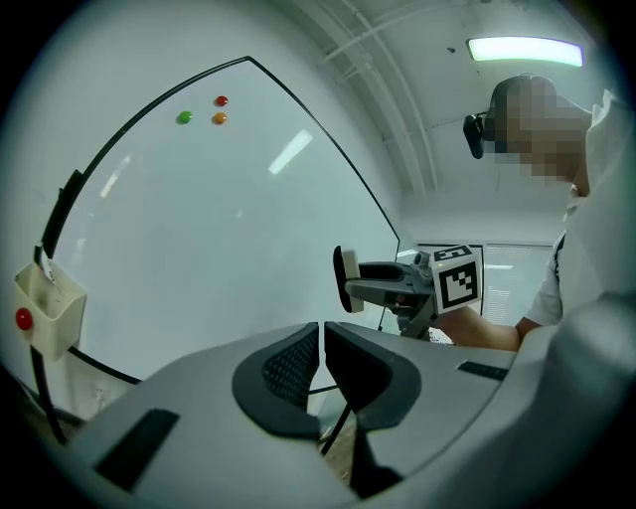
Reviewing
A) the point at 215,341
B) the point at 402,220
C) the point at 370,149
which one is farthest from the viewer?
the point at 402,220

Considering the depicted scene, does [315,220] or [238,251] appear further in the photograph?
[315,220]

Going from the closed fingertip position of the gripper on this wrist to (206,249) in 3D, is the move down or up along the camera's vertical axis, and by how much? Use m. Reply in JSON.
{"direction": "up", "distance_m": 0.059}

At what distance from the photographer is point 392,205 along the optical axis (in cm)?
199.6

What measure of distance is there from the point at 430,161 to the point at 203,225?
2714mm

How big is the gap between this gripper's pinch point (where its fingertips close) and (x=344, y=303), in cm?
14.5

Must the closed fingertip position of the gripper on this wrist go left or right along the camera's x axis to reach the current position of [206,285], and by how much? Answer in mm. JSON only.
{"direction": "left", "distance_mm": 233}

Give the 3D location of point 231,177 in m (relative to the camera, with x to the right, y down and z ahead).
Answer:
(-0.195, -0.163, 0.281)

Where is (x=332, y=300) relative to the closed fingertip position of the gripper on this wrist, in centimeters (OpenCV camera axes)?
(3.5, 11.6, 39.2)

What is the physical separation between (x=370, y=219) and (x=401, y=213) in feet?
6.989

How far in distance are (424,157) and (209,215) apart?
2.751 metres

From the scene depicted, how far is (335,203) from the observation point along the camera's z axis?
0.513m

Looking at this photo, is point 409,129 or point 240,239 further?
point 409,129

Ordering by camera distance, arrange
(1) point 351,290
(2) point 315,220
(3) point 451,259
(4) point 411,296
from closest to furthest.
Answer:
(3) point 451,259 < (4) point 411,296 < (1) point 351,290 < (2) point 315,220

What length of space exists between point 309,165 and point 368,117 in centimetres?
199.2

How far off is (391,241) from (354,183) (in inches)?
18.02

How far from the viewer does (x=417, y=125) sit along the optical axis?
4.693 feet

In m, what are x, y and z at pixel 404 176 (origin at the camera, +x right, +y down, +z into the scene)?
(1.479, -1.315, 2.243)

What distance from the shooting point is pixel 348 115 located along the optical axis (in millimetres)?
1205

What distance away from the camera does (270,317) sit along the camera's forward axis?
0.346 metres

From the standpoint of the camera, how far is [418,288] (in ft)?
0.582

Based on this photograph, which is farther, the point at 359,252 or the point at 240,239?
the point at 359,252

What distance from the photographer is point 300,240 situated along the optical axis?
41.1 cm

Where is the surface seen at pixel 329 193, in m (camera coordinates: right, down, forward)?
(0.033, -0.200, 0.491)

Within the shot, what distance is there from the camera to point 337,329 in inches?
3.50

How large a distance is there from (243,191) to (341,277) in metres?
0.279

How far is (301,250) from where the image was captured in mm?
414
